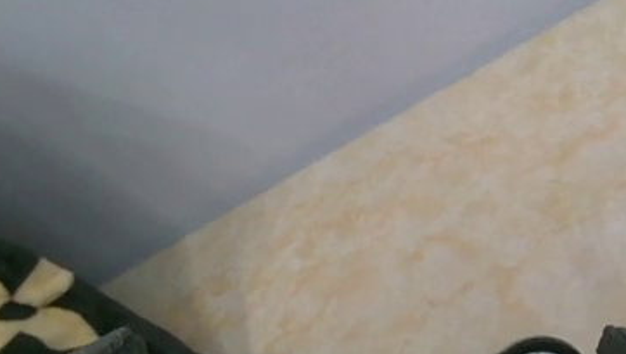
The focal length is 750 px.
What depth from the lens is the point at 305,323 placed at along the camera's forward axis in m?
0.629

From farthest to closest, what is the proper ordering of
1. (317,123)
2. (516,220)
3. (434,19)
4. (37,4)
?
(317,123) > (434,19) > (37,4) > (516,220)

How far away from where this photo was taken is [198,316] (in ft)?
2.320

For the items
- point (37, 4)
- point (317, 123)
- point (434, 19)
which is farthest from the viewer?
point (317, 123)

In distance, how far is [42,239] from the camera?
2.553ft

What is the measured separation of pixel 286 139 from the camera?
72.4cm

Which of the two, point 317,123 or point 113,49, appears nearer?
point 113,49

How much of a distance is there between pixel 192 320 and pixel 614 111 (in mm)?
418

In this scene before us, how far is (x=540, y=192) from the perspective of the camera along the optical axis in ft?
1.855

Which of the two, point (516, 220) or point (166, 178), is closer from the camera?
point (516, 220)

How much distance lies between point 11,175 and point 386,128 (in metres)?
0.347

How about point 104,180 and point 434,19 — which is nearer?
point 434,19

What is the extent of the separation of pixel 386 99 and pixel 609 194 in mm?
242

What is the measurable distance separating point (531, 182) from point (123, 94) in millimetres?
354

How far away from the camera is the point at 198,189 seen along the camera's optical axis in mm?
756

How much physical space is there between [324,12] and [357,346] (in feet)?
0.905

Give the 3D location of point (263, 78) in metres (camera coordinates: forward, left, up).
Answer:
(0.674, 0.041, 0.085)

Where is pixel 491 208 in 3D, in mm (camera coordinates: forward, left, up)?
(584, -143, -25)

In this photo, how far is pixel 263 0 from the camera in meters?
0.623

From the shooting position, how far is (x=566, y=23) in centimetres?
64.9

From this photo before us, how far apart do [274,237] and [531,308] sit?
273mm

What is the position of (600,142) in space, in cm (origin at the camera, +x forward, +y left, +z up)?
(55.9, -22.2, 2.7)

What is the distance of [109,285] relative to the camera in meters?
0.811
